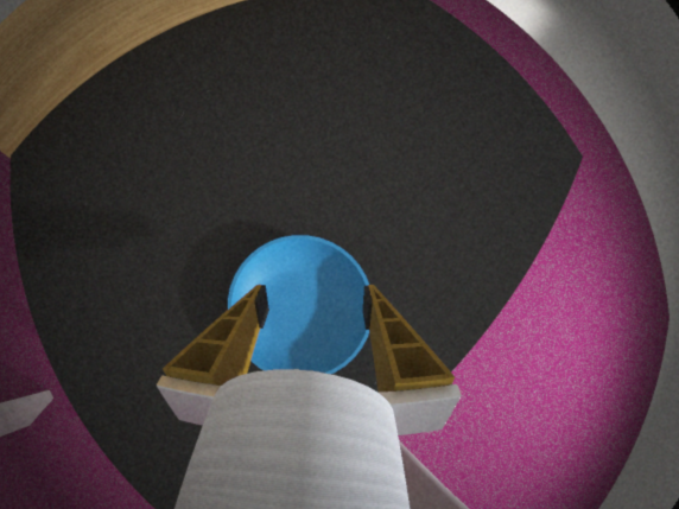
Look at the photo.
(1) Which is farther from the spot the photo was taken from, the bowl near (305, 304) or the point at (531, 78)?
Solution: the point at (531, 78)
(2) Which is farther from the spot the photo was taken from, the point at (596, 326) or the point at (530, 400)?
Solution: the point at (596, 326)
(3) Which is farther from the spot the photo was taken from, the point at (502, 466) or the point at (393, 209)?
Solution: the point at (502, 466)
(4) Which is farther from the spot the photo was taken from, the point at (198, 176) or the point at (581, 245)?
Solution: the point at (581, 245)
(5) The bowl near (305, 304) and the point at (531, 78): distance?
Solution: approximately 112 inches
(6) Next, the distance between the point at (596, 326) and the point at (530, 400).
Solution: approximately 35 inches
